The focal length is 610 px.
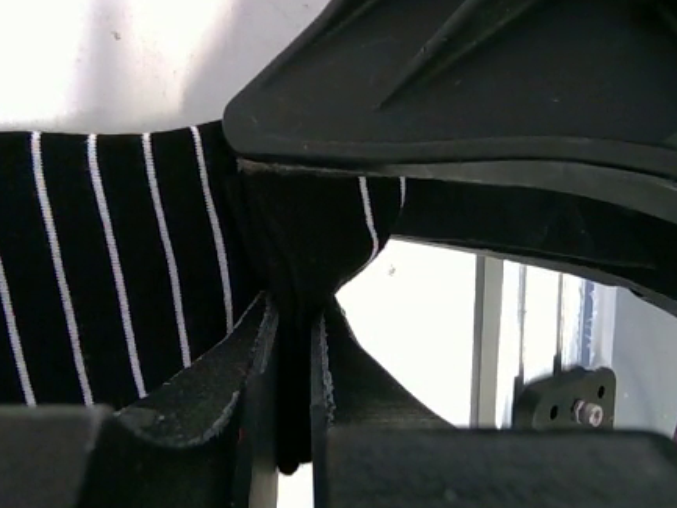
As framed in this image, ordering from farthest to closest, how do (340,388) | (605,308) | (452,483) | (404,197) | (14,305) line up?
(605,308)
(404,197)
(14,305)
(340,388)
(452,483)

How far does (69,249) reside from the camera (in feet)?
0.43

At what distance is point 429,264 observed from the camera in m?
0.22

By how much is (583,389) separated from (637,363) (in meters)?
0.07

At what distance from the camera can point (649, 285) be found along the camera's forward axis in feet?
0.43

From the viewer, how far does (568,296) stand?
27.9cm

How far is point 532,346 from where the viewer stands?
0.27m

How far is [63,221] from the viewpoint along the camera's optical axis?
0.13 m

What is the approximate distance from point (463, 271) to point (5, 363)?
0.16 metres

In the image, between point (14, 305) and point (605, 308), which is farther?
point (605, 308)

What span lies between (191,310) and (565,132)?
0.297 ft

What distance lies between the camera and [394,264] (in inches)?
8.30

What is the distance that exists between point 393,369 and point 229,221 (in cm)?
9.9

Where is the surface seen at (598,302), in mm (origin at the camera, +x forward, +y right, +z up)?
(292, 123, -23)

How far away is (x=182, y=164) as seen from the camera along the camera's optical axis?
140 mm

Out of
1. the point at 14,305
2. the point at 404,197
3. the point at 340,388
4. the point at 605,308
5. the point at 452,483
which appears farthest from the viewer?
the point at 605,308

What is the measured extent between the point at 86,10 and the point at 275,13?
0.173ft

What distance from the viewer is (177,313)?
0.14m

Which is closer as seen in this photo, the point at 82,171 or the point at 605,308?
the point at 82,171

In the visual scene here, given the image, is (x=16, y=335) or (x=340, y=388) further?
(x=16, y=335)

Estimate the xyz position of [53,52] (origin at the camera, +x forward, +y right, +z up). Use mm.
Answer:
(134, -64, 45)

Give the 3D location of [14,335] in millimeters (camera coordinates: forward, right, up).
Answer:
(126, -68, -17)

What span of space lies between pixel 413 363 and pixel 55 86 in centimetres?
14.8
